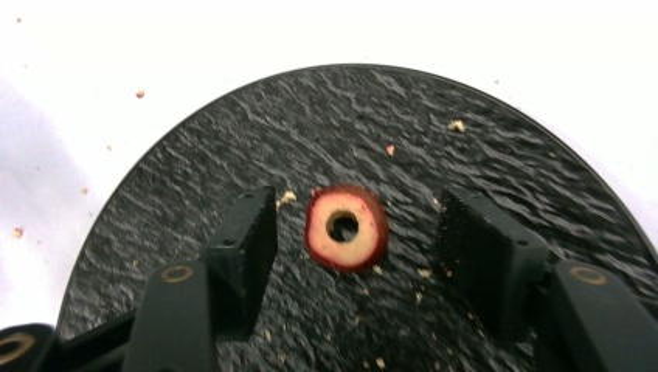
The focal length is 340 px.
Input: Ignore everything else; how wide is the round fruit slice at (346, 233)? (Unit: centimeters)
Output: 2.7
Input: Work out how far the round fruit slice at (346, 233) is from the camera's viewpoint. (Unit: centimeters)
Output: 11.4
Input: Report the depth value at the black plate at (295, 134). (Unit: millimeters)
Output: 135
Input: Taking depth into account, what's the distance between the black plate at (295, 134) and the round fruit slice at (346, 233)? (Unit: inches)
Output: 1.8
